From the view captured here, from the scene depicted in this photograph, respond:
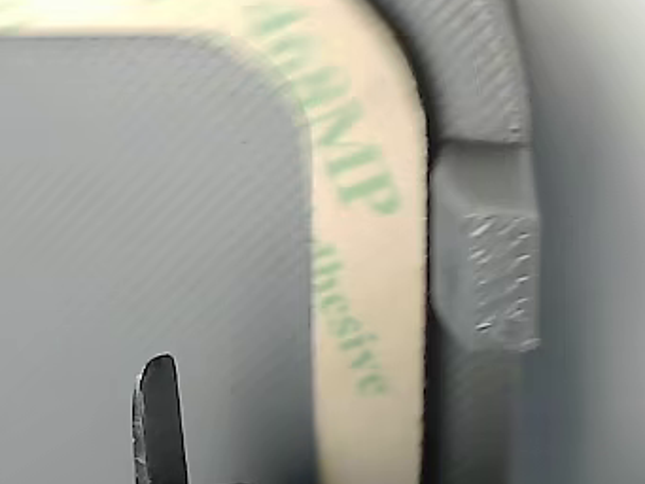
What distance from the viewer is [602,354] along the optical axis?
7.26 inches

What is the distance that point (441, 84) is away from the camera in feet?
0.39

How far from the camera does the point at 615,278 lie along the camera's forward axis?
18.0cm

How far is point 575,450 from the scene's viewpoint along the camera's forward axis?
0.19 m

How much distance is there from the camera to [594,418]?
7.40 inches

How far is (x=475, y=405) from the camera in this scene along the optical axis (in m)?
0.13

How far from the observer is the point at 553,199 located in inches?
6.97

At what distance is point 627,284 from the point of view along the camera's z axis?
180 millimetres

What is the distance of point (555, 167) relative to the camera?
17.5cm
